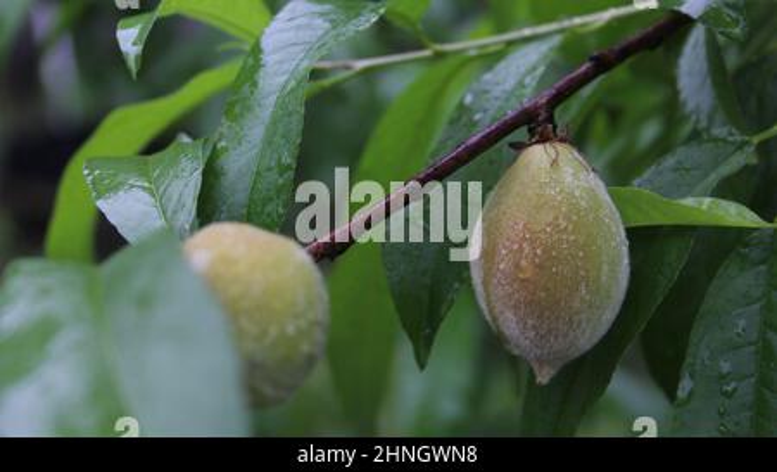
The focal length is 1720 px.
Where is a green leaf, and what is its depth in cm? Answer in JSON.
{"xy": [365, 265], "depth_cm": 42.2}
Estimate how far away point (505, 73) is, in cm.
37.8
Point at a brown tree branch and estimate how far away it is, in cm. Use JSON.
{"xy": [505, 130], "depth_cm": 31.7}
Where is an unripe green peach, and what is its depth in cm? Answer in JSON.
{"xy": [549, 258], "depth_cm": 29.5}
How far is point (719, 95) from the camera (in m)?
0.364
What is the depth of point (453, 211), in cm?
34.5
